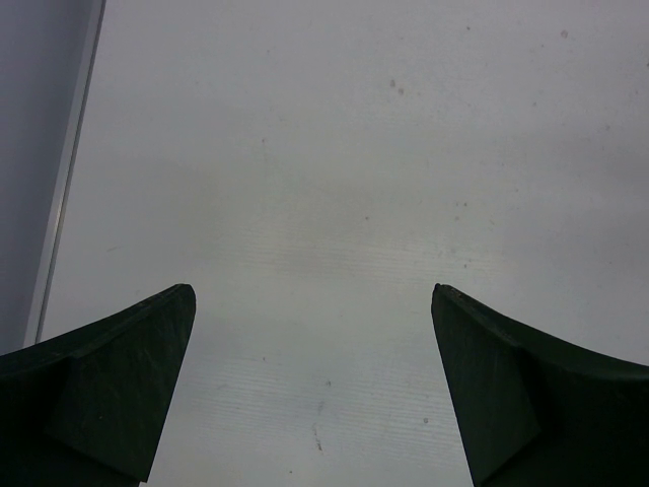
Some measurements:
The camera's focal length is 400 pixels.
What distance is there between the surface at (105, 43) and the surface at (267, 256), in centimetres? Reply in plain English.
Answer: The surface at (105, 43) and the surface at (267, 256) sit about 26.8 centimetres from each other.
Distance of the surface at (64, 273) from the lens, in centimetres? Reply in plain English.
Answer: From where the picture was taken, the surface at (64, 273) is about 36.1 centimetres away.
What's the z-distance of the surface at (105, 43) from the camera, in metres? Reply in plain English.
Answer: The surface at (105, 43) appears at a camera distance of 0.387 metres.
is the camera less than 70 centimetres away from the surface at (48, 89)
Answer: yes
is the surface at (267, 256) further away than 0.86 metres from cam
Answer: no
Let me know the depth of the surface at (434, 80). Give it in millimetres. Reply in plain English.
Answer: The range from the camera to the surface at (434, 80) is 386 millimetres.
